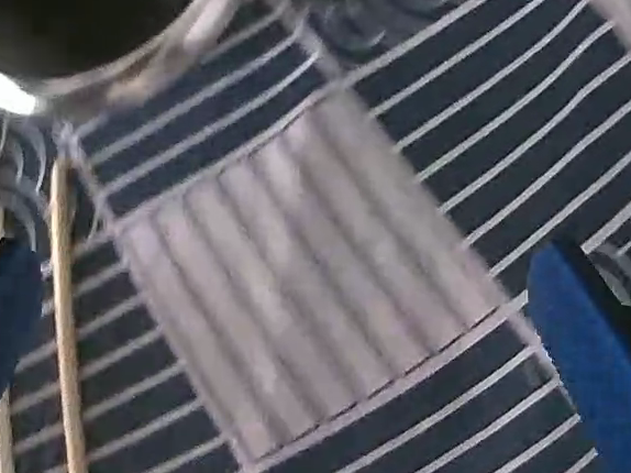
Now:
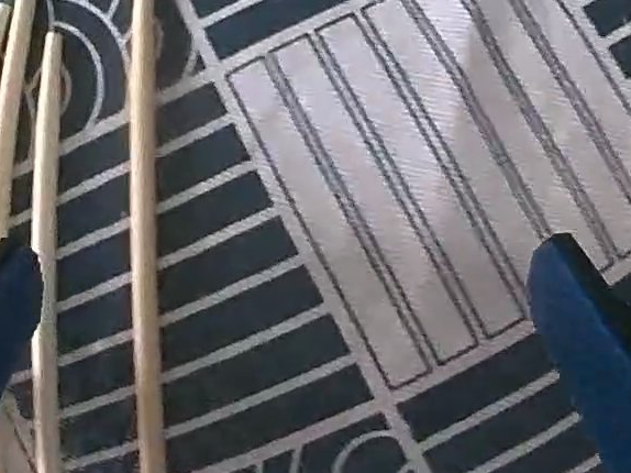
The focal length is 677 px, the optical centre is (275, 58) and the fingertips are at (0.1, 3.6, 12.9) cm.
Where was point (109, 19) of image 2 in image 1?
[36, 192]
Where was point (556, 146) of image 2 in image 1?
[377, 268]
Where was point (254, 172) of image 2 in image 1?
[144, 303]
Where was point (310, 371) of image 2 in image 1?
[193, 449]
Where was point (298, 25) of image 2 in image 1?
[172, 190]
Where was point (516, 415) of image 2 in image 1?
out of view
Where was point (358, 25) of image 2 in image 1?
[215, 187]
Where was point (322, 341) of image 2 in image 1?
[200, 427]
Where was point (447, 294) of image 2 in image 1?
[292, 388]
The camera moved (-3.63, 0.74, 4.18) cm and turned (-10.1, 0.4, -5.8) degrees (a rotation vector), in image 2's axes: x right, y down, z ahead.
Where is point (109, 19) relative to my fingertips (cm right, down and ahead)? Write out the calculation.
Same point in image 1: (36, 192)
Lens distortion: too large to triangulate
Estimated depth ≈ 15.0 cm
Right of the camera = (x − centre x) × depth ÷ focal length = (109 − 275) × 15.0 ÷ 677 = -3.7 cm
Down from the camera = (y − centre y) × depth ÷ focal length = (19 − 58) × 15.0 ÷ 677 = -0.9 cm
From the fingertips = (right, down, depth) − fingertips = (-3.7, -0.9, 15.0) − (0.1, 3.6, 12.9) = (-3.8, -4.5, 2.1) cm
Between the fingers? no
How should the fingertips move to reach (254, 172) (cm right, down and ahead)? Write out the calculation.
Same point in image 1: (144, 303)
Lens distortion: too large to triangulate
Estimated depth ≈ 13.4 cm
Right of the camera = (x − centre x) × depth ÷ focal length = (254 − 275) × 13.4 ÷ 677 = -0.4 cm
Down from the camera = (y − centre y) × depth ÷ focal length = (172 − 58) × 13.4 ÷ 677 = 2.3 cm
From the fingertips = (right, down, depth) − fingertips = (-0.4, 2.3, 13.4) − (0.1, 3.6, 12.9) = (-0.5, -1.3, 0.5) cm
Between the fingers? maybe
